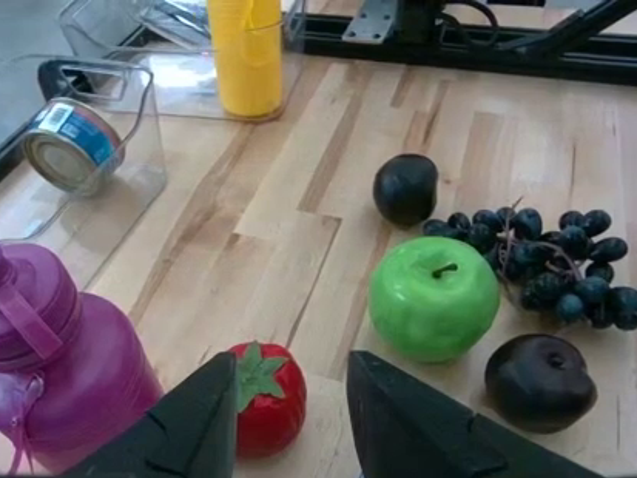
how should u move the fingers to reach the purple bottle located at (65, 380) (side, height, depth)
Tell me briefly.
It needs 8.3 cm to the left, 4.8 cm down and 7.4 cm forward.
Does the TCP fall short of the tomato located at (270, 377) after 12 cm along its heading? Yes or no?
yes
In the wrist camera, up or down from the end effector centerline, how far is the tomato located at (270, 377)? Tell me briefly.
A correction of 9.1 cm down.
